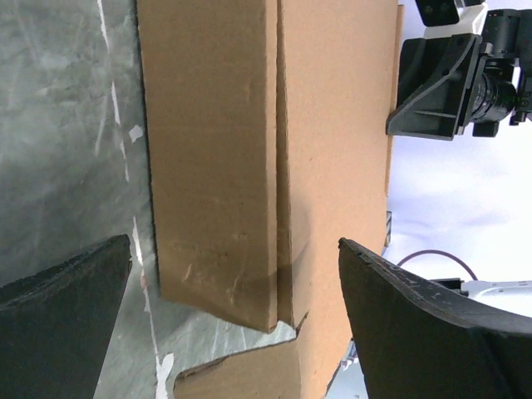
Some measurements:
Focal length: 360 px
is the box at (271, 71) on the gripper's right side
yep
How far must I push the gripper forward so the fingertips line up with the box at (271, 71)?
0.03m
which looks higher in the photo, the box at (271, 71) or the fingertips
the box at (271, 71)
